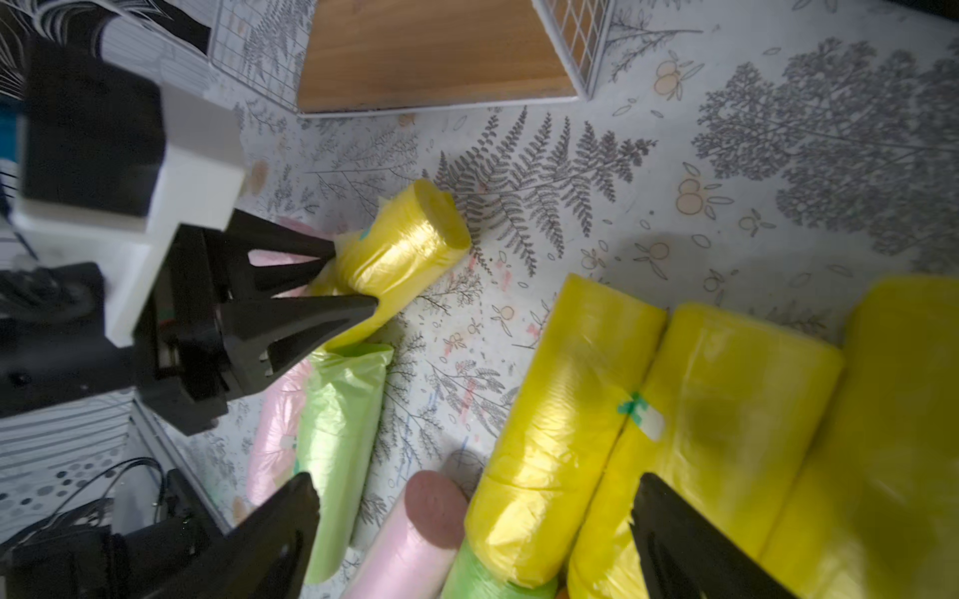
To bring the tool in line with the green roll at (344, 383), nudge it left.
The distance from the fingertips to the yellow roll at (601, 335) is 7.5cm.
To be level with the green roll at (344, 383), the gripper must still advance 11.0cm.
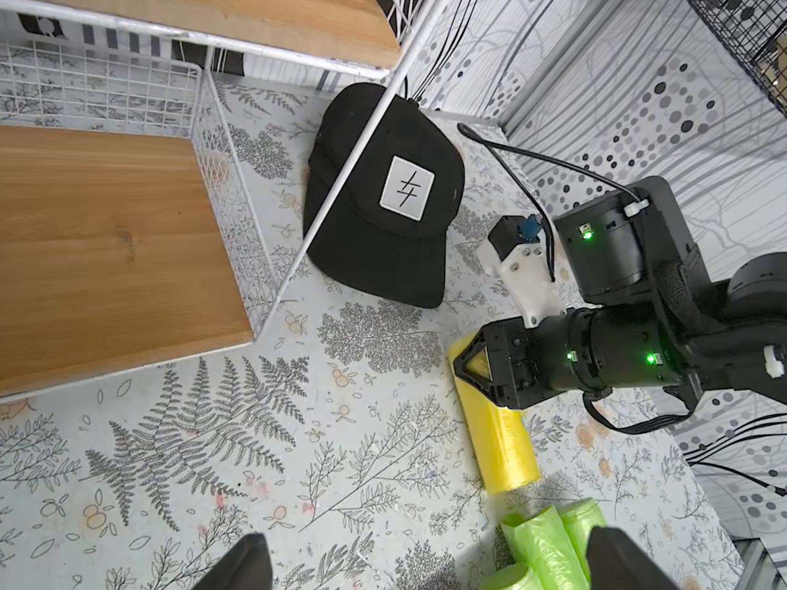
To bring the tool in line with the black cap at (381, 243), nudge it left.
The distance from the fingertips to the yellow roll at (497, 432) is 31.1cm.
To be level with the black cap at (381, 243), the gripper must still advance 36.0cm.
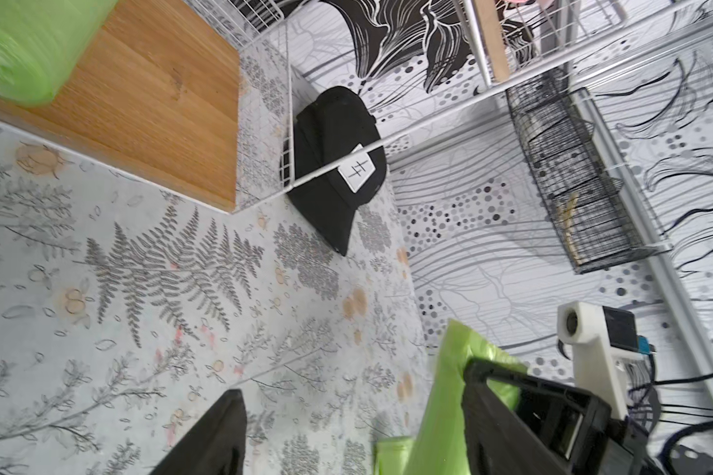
To bring the tool in line with the green roll at (11, 17), nudge it left.
To be level with the green roll at (11, 17), the gripper must still advance 11.3cm.
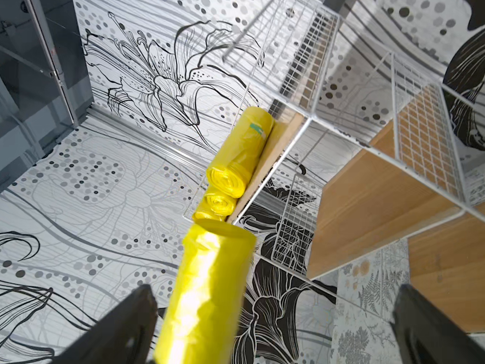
To bring the tool in line with the yellow roll at (201, 321), nudge it left.
To be level with the yellow roll at (201, 321), the gripper must still advance 2.4cm.
